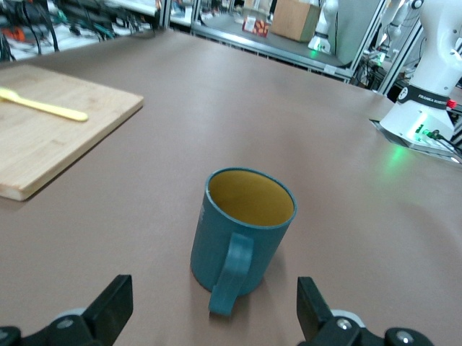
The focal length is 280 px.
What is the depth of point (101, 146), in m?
0.410
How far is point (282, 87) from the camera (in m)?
1.014
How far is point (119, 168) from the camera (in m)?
0.379
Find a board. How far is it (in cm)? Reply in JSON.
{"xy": [51, 130], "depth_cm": 38.2}
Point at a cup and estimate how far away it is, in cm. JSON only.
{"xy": [245, 231], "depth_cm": 21.1}
